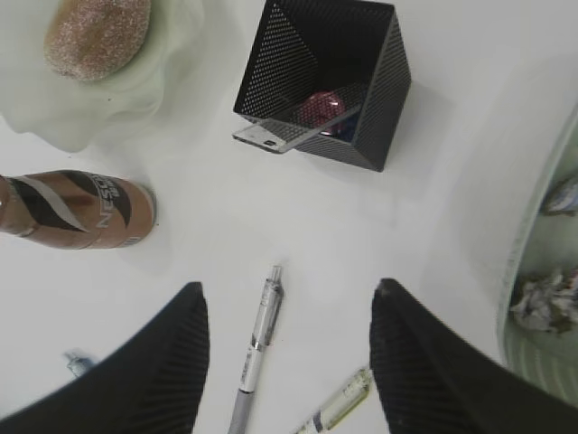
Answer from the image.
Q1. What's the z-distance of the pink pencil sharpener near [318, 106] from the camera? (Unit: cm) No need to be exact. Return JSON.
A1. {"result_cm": 31}

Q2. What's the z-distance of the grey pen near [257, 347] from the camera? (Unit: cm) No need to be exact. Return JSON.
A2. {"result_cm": 33}

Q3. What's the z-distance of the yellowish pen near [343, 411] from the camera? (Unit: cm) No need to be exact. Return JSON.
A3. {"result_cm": 31}

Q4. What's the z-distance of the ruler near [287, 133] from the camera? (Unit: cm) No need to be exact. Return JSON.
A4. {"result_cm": 21}

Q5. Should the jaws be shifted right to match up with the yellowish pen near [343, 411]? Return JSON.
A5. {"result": true}

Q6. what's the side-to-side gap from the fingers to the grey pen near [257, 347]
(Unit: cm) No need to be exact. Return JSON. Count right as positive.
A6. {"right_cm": -2}

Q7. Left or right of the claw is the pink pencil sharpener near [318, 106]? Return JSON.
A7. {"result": "right"}

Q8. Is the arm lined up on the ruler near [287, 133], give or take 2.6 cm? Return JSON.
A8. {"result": true}

